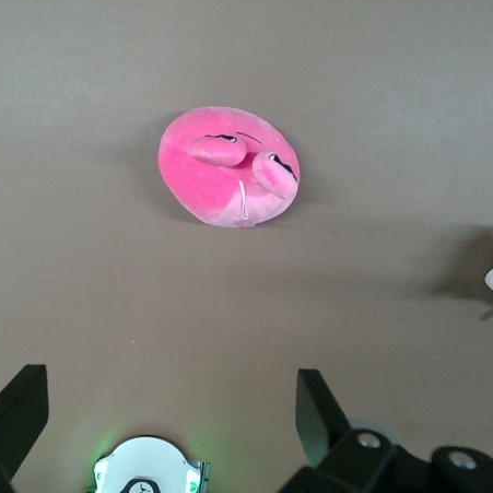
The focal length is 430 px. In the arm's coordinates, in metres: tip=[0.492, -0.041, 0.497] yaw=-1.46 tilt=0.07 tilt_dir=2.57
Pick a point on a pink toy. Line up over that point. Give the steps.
Pink toy: at (229, 165)
Spot straight below the gripper: (206, 231)
Offset right in the image ≈ 0.031 m
Offset up in the image ≈ 0.094 m
Image right, in the arm's axes = (cos(yaw), sin(yaw)) = (cos(-1.46), sin(-1.46)) = (0.111, -0.994)
Image up, in the arm's axes = (-sin(yaw), cos(yaw)) = (0.994, 0.111)
Move = offset right * image right + offset up * image up = 0.031 * (0.111, -0.994) + 0.094 * (0.994, 0.111) = (0.097, -0.020) m
New position = tip + move = (0.492, -0.041) + (0.097, -0.020) = (0.589, -0.061) m
Length of the move = sqrt(0.097^2 + (-0.020)^2) = 0.099 m
Lined up to begin with (within 0.02 m)? 0.099 >= 0.02, so no
